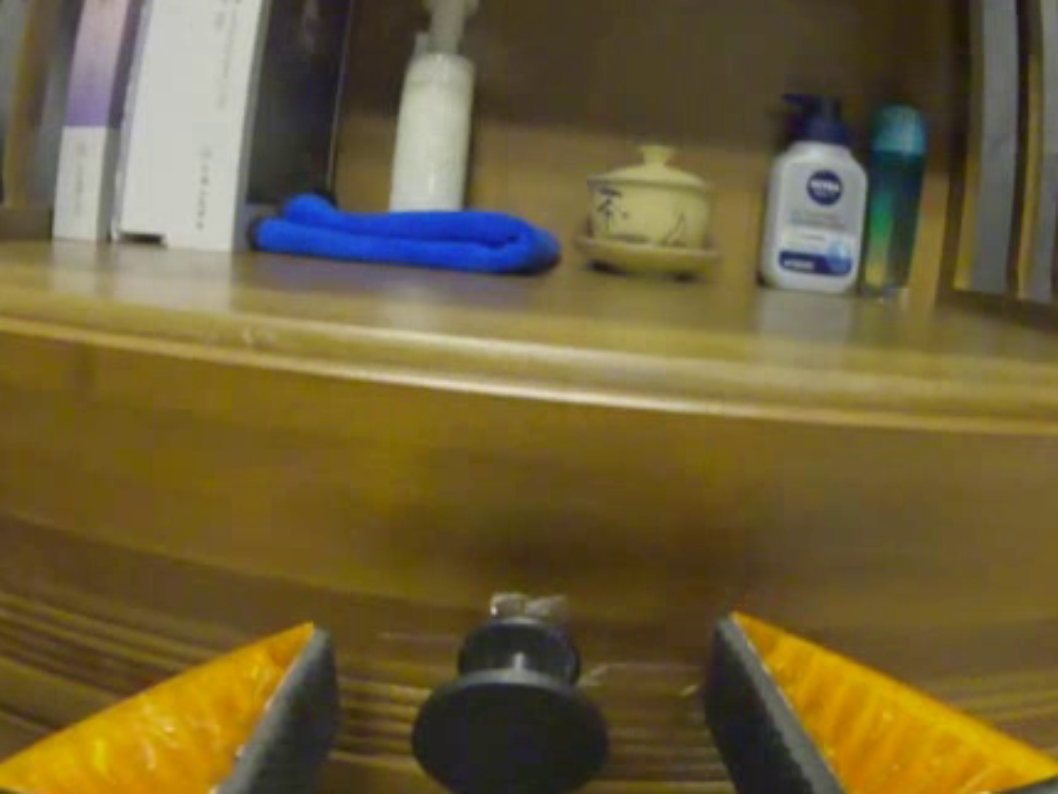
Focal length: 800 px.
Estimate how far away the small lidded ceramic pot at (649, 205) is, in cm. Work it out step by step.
Real span ≈ 7.1 cm
Edges: (588, 202), (712, 218)
Span in pixels = √((712 − 588)² + (218 − 202)²) = 125 px
Depth = focal length × real span ÷ span in pixels = 800 × 7.1 ÷ 125 = 45.4 cm
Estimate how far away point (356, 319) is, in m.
0.183
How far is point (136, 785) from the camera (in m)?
0.079
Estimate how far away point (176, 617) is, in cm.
17.1
